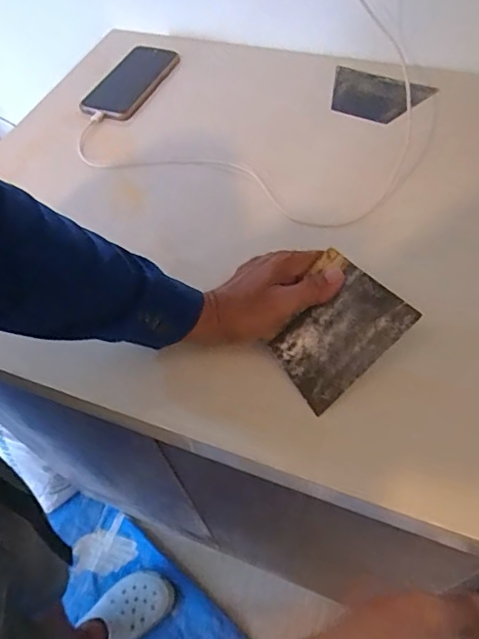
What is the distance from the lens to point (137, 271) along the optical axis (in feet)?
1.352

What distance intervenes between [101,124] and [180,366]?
40.5cm

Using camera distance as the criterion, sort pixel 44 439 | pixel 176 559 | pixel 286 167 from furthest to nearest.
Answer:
pixel 176 559
pixel 44 439
pixel 286 167

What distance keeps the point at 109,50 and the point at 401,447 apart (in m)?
0.714

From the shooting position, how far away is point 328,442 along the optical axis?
43.0 centimetres

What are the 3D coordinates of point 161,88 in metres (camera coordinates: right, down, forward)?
(-0.112, -0.335, 0.731)

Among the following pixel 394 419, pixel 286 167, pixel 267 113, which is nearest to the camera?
pixel 394 419

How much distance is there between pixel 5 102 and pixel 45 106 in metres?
0.517

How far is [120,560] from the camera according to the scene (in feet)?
3.882

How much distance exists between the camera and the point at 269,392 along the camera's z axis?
45.6cm

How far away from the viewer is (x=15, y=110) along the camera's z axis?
115.0 cm

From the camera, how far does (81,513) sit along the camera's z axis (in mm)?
1281

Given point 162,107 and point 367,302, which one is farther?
point 162,107

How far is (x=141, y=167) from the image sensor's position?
644 millimetres

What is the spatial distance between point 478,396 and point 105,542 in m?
1.030

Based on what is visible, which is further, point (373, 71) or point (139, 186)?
point (373, 71)

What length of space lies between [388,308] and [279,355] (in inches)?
4.07

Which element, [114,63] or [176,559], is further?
[176,559]

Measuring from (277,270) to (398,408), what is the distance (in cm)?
15.4

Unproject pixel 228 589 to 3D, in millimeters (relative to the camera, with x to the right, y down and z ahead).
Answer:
(-21, 577, 1139)

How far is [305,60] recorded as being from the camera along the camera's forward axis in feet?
2.429

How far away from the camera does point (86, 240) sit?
15.63 inches

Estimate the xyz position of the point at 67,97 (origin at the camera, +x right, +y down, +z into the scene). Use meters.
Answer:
(-0.249, -0.322, 0.736)
